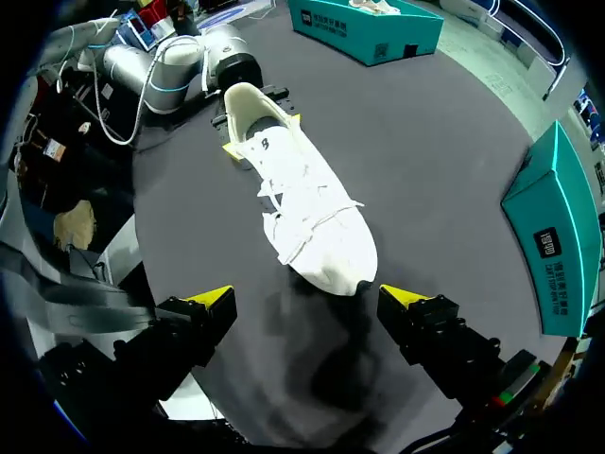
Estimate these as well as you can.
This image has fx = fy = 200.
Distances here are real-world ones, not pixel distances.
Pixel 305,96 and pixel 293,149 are 21.0 centimetres apart.
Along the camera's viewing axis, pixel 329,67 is 36.0 centimetres out.
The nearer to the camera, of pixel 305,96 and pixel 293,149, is pixel 293,149.
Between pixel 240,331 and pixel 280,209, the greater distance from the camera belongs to pixel 240,331.
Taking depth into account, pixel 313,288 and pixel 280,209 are 11.3 centimetres apart.
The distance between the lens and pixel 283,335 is 23.0 centimetres.
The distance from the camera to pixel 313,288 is 24.4 centimetres.
